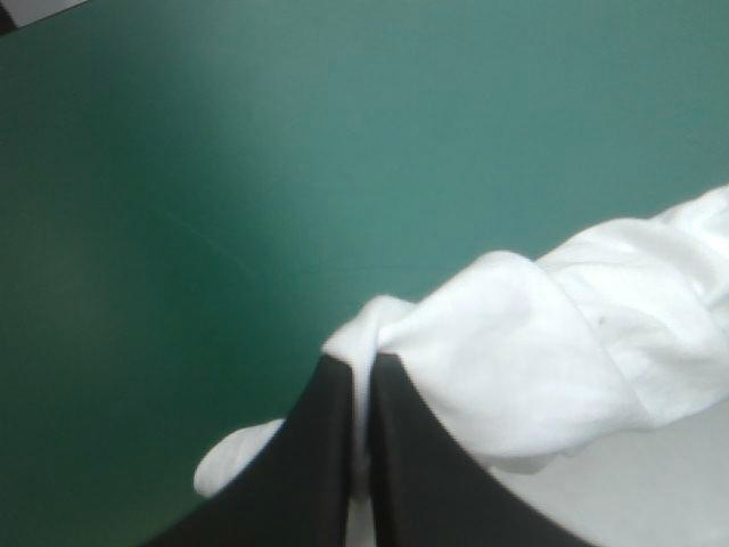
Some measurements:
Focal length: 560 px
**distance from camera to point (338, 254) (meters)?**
approx. 0.425 m

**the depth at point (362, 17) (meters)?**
approx. 0.496 m

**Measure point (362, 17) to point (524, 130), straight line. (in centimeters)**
approx. 17.5 cm

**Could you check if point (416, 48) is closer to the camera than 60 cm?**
yes

